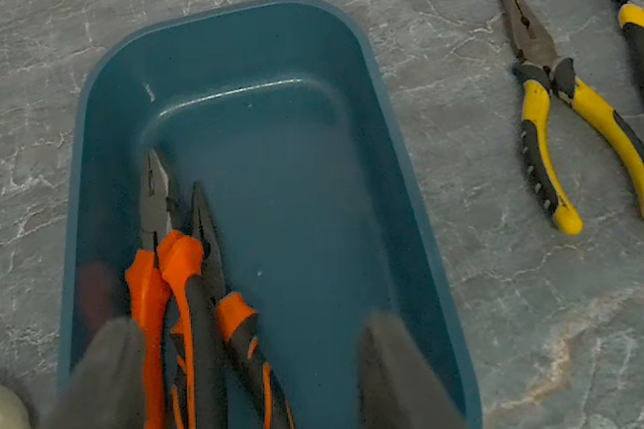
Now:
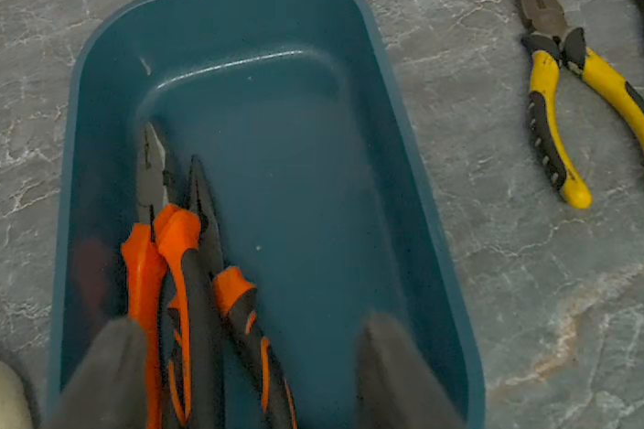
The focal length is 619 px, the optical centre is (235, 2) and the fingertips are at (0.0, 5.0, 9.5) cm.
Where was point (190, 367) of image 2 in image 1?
[194, 393]
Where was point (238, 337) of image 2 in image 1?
[240, 363]
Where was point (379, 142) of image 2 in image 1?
[376, 169]
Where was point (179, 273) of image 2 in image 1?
[183, 299]
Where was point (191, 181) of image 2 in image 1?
[193, 208]
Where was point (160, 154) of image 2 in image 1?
[163, 180]
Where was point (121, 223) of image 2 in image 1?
[125, 250]
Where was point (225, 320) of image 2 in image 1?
[227, 345]
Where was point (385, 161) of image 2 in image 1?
[383, 188]
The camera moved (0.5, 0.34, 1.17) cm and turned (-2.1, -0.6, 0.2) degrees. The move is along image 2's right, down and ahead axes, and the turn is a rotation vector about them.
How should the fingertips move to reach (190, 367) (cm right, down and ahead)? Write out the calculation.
In image 1: (194, 393)
Lens distortion: small
Without the rotation = (194, 393) rotated by (2.1, 0.6, -0.2) degrees = (203, 362)
Disparity in x = 203 - 190 = 13 px
Pixels from centre = 203 - 235 = -32 px
Depth = (focal length · move right - pixels from centre · move ahead) / disparity = (619 · 0.5 - (-32) · 1.17) / 13 = (309.5 - (-37.44)) / 13 = 346.94 / 13 = 26.7 cm
Right of the camera ≈ -2.0 cm
Down from the camera ≈ 14.8 cm
From the fingertips = (right, down, depth) - fingertips = (-2.0, 14.8, 26.7) - (0.0, 5.0, 9.5) = (-2.0, 9.8, 17.2) cm
Between the fingers? no
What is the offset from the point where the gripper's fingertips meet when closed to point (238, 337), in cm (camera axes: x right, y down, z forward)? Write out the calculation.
In image 1: (240, 363)
Lens distortion: small
Without the rotation = (240, 363) rotated by (2.1, 0.6, -0.2) degrees = (248, 333)
Disparity in x = 248 - 238 = 10 px
Pixels from centre = 248 - 235 = 13 px
Depth = (focal length · move right - pixels from centre · move ahead) / disparity = (619 · 0.5 - 13 · 1.17) / 10 = (309.5 - 15.21) / 10 = 294.29 / 10 = 29.4 cm
Right of the camera ≈ 0.1 cm
Down from the camera ≈ 14.9 cm
From the fingertips = (right, down, depth) - fingertips = (0.1, 14.9, 29.4) - (0.0, 5.0, 9.5) = (0.1, 9.9, 19.9) cm
Between the fingers? no
